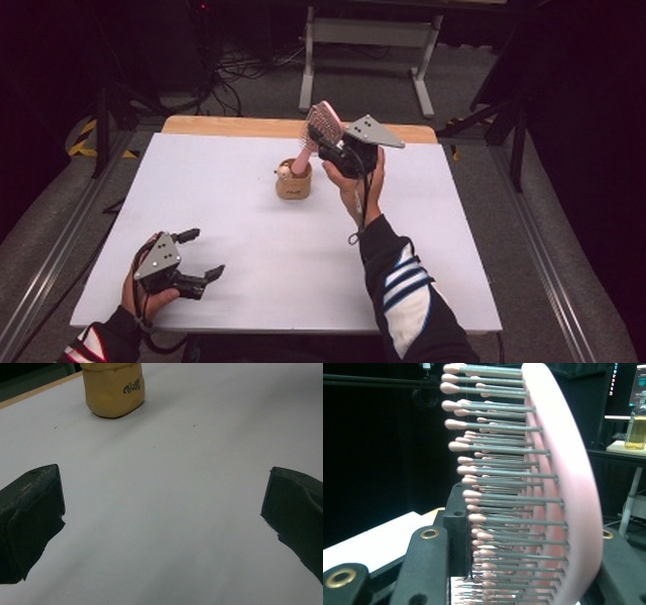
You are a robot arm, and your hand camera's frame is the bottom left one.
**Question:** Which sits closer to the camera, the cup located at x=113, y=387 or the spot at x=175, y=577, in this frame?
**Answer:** The spot at x=175, y=577

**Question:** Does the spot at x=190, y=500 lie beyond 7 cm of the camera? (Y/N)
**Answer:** Y

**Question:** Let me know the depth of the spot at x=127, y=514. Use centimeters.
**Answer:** Approximately 17.2 cm

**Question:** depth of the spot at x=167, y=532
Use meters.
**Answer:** Approximately 0.159 m

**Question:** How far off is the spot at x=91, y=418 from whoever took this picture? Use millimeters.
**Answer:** Approximately 296 mm

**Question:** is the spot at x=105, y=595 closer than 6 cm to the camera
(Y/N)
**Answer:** N

